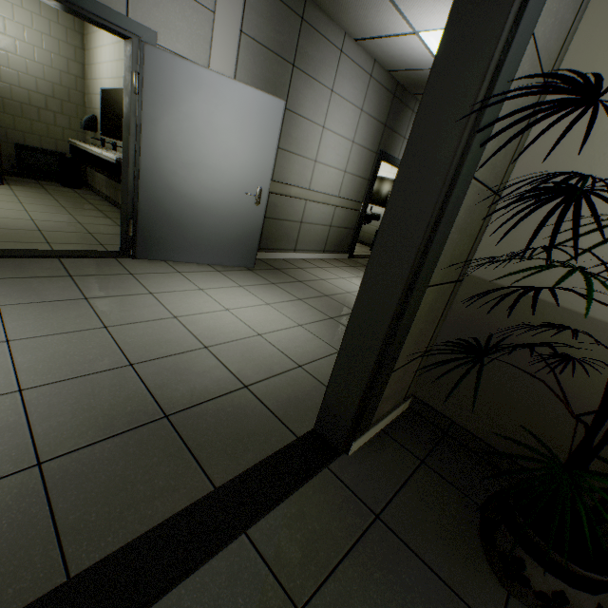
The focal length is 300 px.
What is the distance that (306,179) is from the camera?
4879 mm

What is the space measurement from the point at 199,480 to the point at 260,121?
11.7 feet

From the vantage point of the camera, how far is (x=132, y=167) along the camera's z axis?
314 centimetres

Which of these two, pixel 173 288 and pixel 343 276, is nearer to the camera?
pixel 173 288

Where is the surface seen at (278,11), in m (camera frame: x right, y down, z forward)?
(-0.29, -3.38, 3.52)

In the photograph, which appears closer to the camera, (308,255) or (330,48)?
(330,48)

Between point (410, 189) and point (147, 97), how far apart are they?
2.97 m

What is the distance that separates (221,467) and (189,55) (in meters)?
3.78

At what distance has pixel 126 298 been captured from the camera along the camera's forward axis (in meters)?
2.61

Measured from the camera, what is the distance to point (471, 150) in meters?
1.10

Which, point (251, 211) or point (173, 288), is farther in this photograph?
point (251, 211)

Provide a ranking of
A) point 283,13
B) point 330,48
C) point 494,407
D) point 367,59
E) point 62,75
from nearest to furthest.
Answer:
point 494,407, point 283,13, point 330,48, point 367,59, point 62,75

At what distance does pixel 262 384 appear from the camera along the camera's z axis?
6.54ft

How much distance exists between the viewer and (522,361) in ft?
5.48

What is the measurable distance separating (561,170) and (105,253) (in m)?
3.96

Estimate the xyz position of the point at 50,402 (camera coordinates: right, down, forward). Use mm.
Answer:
(-1231, 478, 1479)

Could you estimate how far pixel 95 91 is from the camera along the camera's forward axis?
591cm

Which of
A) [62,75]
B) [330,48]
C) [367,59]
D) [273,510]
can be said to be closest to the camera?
[273,510]

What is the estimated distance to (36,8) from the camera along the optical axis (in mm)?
5418

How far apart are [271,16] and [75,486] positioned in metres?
4.65

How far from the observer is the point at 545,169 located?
1.52 metres

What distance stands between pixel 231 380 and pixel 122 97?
5.61 meters

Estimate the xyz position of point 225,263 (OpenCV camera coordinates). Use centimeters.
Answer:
(-103, -53, 398)
